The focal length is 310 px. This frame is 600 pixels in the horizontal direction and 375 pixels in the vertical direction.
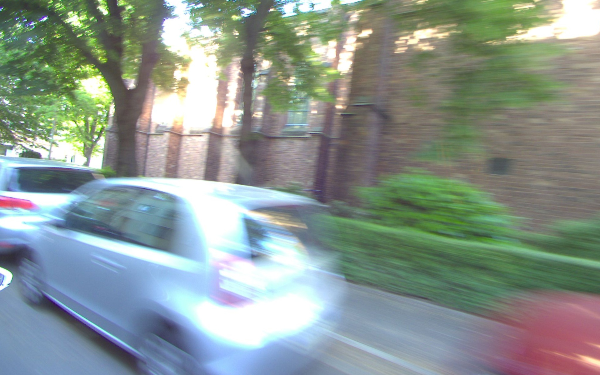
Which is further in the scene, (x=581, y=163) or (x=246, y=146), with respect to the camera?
(x=581, y=163)

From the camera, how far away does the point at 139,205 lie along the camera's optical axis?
2.43m

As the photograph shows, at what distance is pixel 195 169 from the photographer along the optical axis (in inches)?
1027

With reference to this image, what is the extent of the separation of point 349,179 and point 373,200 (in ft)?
20.7

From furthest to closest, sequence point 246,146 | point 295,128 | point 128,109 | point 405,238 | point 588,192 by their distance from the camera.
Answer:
point 295,128 > point 128,109 > point 588,192 > point 246,146 > point 405,238

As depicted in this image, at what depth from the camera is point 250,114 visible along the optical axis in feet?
27.4

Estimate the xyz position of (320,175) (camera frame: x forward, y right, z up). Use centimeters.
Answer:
(1928, 117, 122)

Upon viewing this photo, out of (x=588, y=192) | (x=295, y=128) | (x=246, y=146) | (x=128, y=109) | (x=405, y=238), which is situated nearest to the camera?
(x=405, y=238)

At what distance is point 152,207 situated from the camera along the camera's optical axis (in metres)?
2.37

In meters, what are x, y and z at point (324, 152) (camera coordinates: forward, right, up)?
(19.50, 1.49, 2.63)

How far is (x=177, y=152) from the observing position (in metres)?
27.1

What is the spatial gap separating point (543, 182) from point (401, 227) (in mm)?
7748

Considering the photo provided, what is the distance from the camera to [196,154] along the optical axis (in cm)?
2610

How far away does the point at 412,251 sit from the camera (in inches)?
187

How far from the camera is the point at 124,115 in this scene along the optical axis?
11394 millimetres

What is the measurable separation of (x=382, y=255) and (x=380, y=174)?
8.34m

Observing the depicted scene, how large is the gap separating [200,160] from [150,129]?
30.7 feet

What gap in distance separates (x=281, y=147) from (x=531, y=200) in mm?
14889

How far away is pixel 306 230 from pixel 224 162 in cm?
2262

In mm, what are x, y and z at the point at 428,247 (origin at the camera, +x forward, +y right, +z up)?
(4645, 1910, -756)

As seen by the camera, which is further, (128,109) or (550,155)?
(128,109)

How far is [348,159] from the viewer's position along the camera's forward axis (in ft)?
44.8
